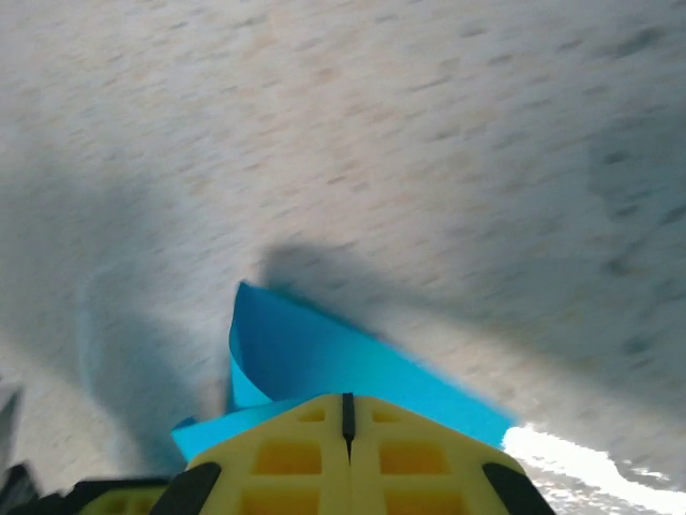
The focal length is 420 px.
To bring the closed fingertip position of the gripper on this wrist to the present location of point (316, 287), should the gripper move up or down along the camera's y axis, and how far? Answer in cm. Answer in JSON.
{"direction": "up", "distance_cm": 2.6}

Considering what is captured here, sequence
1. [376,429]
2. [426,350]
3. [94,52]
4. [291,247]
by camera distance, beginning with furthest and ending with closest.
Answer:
1. [94,52]
2. [291,247]
3. [426,350]
4. [376,429]

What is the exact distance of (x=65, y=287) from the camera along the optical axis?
24.9 centimetres

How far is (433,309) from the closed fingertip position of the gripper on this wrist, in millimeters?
38

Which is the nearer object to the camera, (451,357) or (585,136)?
(585,136)

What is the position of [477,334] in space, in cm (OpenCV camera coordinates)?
(3.5, 1.9, 10.9)

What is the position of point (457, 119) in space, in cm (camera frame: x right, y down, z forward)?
(2.8, -3.5, 10.3)

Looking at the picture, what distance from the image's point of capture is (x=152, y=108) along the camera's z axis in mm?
171

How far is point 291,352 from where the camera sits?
140mm

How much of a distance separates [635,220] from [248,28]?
0.12m

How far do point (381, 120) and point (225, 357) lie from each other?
11.3cm

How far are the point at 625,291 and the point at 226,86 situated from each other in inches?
5.25

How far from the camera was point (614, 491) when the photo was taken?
9.7 cm

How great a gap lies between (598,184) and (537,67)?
2.9 centimetres

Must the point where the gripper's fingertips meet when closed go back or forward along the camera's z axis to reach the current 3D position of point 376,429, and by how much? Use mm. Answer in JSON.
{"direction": "back", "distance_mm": 20}

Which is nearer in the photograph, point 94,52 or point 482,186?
point 482,186

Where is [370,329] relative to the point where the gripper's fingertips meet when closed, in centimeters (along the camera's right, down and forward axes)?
(0.6, -1.4, 3.5)

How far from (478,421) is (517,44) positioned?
93mm

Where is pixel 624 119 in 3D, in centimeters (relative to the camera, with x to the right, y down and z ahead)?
(5.6, -2.9, 8.4)

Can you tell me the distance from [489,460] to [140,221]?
17.8cm

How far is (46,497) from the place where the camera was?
17.4 centimetres

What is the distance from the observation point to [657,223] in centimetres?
8.4

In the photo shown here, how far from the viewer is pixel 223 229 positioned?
15.9 cm

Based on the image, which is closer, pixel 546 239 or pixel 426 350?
pixel 546 239

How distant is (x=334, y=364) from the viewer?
13.2 cm

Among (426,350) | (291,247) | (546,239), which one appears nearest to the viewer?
(546,239)

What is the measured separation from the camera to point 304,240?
0.14 m
